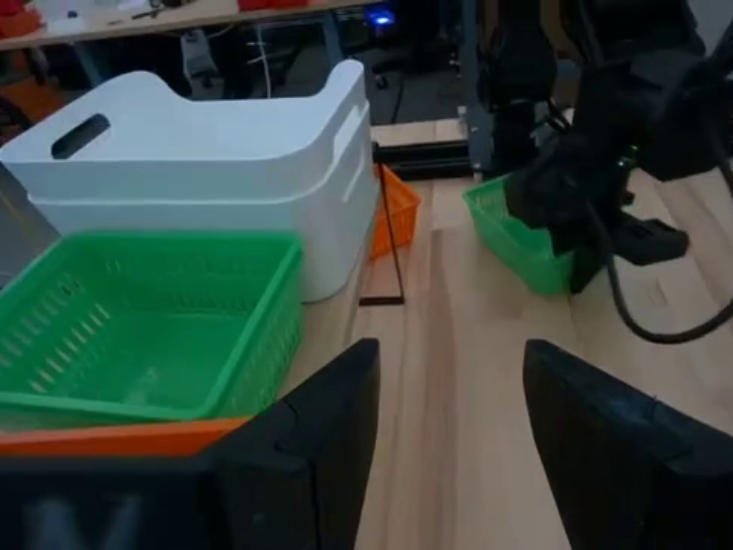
Fingertips to the green basket at (x=139, y=330), what's the distance, in inches? Roughly is fine. Leave out the unit.
10

Fingertips to the white basket at (x=254, y=162), what's the distance, in inches? Roughly is fine. Leave out the unit.
7

